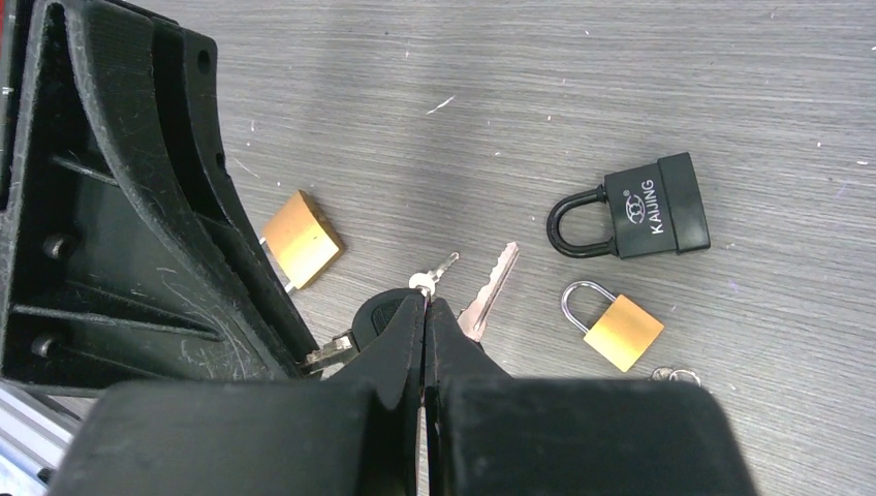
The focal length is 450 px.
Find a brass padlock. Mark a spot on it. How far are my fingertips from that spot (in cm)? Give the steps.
Where the fingertips would meet: pixel (423, 308), depth ≈ 14.9 cm
Brass padlock: pixel (622, 335), depth ≈ 26.5 cm
Ahead = object depth - fingertip depth = 26.5 - 14.9 = 11.6 cm
Right of the fingertips ≈ 11.6 cm
Down from the fingertips ≈ 3.1 cm
Straight-line distance = √(ahead² + right² + down²) = √(11.6² + 11.6² + 3.1²) = 16.7 cm
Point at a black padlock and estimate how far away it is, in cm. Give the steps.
Pixel: (649, 193)
Edges: (547, 233), (700, 199)
Size in the image = √((700 - 547)² + (233 - 199)²) = 157 px
Real size ≈ 8.7 cm
Depth = focal length × real size / size in the image = 450 × 8.7 / 157 = 24.9 cm
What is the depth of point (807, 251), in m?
0.245
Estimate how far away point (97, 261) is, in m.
0.121
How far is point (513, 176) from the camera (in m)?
0.313
